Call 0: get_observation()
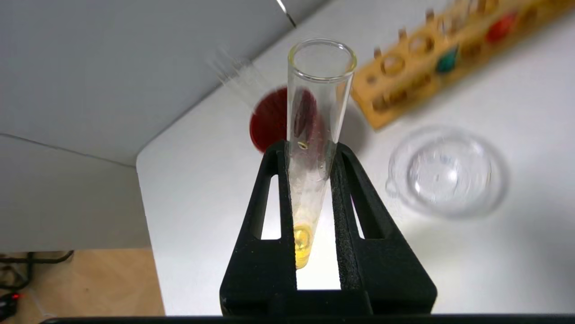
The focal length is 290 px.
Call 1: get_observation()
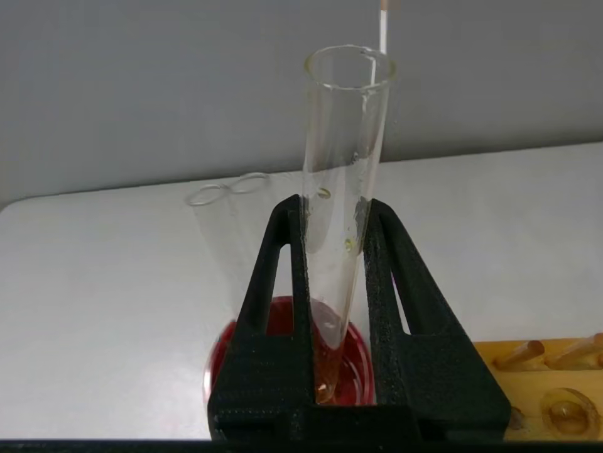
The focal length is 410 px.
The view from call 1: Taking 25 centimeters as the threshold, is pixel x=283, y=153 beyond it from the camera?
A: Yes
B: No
A: Yes

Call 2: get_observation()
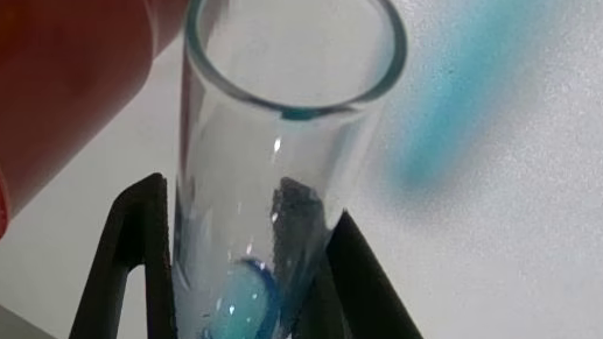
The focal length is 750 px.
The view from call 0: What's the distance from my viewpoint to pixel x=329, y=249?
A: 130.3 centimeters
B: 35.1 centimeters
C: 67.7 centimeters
B: 35.1 centimeters

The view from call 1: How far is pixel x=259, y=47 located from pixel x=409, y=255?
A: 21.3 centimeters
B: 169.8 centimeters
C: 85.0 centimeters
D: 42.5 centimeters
A: 21.3 centimeters

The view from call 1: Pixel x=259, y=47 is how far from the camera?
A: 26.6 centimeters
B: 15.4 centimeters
A: 26.6 centimeters

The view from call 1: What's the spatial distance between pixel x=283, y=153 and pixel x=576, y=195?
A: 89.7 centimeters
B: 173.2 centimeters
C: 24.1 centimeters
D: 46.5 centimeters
C: 24.1 centimeters

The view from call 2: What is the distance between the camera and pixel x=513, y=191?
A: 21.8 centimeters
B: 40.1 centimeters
A: 21.8 centimeters

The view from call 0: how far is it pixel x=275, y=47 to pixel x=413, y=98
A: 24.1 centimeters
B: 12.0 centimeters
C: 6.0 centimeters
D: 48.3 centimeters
A: 24.1 centimeters

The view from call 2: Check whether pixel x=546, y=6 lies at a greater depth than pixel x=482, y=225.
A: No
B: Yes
A: No

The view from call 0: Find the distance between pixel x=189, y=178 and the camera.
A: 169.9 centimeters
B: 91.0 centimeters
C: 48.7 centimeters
C: 48.7 centimeters

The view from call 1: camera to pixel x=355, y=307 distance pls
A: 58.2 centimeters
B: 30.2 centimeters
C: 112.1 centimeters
B: 30.2 centimeters

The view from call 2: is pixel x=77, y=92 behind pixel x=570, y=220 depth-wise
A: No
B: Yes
A: No

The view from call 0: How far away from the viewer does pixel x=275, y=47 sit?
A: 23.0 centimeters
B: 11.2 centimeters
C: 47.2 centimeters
C: 47.2 centimeters

